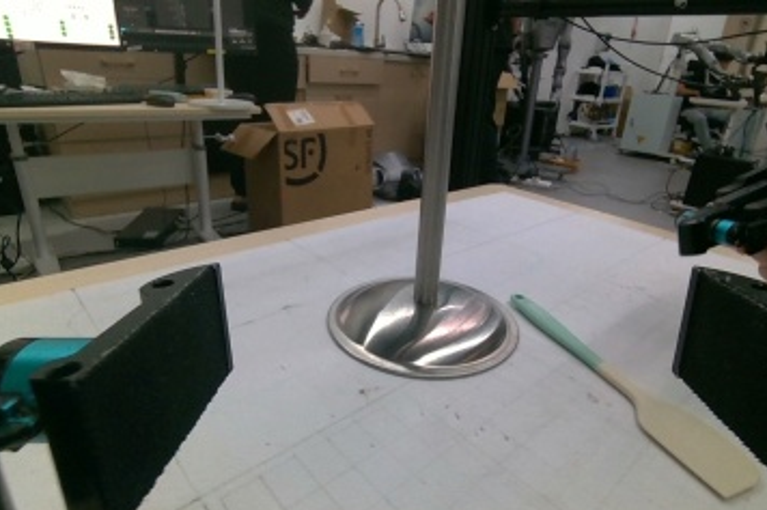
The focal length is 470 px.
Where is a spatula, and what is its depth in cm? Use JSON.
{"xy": [714, 457], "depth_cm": 26.9}
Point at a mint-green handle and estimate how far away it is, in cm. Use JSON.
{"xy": [539, 317], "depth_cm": 39.5}
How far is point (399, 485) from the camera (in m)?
0.23
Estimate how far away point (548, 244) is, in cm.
59.4
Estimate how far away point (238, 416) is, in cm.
27.0
